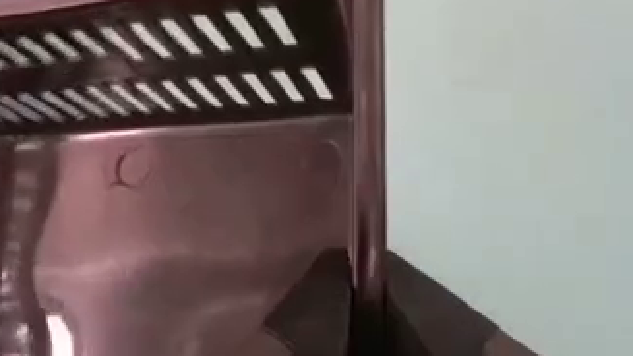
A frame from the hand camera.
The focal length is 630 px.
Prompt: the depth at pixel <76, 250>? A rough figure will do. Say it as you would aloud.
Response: Six inches

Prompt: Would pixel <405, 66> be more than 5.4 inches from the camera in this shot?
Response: Yep

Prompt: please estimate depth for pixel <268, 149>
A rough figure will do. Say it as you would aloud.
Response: Six inches

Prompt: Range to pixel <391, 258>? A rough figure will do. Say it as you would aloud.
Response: Four inches

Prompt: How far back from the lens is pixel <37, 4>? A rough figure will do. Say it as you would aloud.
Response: Five inches

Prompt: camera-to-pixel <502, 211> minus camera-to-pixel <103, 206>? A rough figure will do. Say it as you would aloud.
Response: Four inches

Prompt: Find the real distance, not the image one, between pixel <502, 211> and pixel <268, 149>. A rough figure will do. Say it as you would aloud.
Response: Six inches

